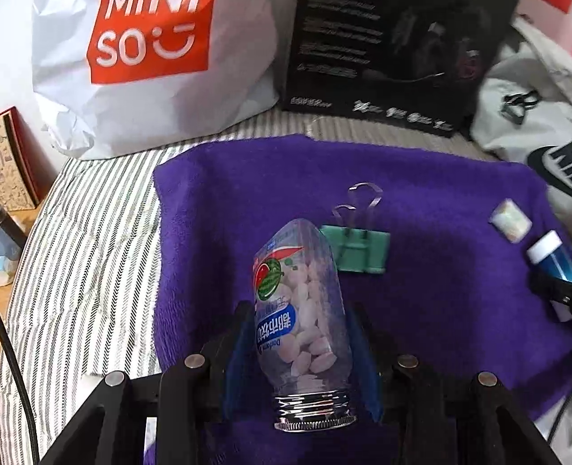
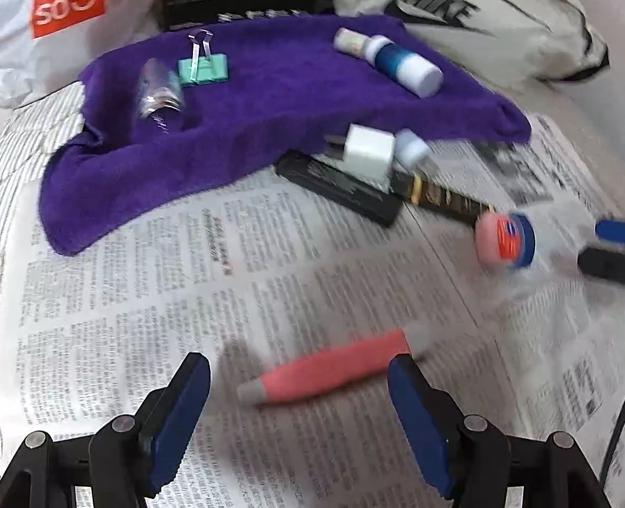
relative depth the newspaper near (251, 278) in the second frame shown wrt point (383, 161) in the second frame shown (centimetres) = -2.8
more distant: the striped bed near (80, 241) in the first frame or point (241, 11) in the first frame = striped bed near (80, 241) in the first frame
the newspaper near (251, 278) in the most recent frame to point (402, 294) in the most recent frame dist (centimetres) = 7.9
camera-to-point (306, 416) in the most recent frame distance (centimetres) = 12.3
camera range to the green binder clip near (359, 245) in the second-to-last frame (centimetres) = 15.8
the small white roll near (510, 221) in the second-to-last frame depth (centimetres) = 17.7
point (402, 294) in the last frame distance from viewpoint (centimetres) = 16.5
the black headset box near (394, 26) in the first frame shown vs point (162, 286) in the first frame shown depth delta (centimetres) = 5.5
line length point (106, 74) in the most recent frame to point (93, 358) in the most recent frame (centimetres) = 25.3
